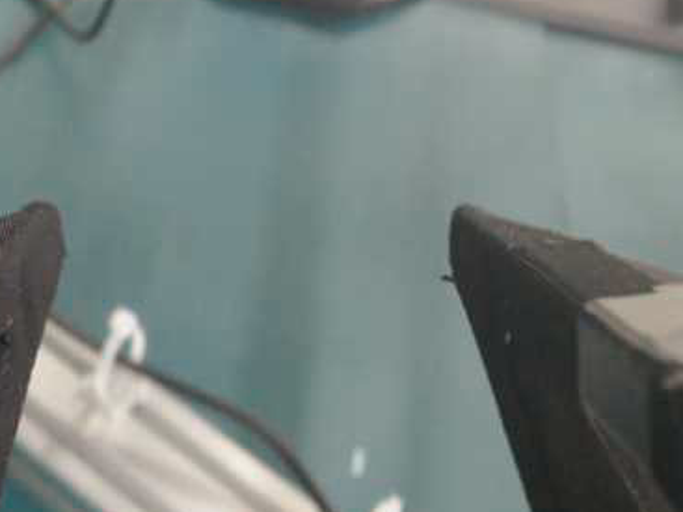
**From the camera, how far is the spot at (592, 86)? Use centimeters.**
It's roughly 79.1 cm from the lens.

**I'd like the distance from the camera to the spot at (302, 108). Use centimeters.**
Maybe 69.7 cm.

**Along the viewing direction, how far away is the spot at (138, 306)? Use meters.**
Close to 0.555 m.

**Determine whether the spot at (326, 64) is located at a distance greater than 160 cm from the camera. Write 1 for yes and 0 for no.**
0

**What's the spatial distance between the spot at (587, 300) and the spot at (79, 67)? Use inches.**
About 23.5 in apart.

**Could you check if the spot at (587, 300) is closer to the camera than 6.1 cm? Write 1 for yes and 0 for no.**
0

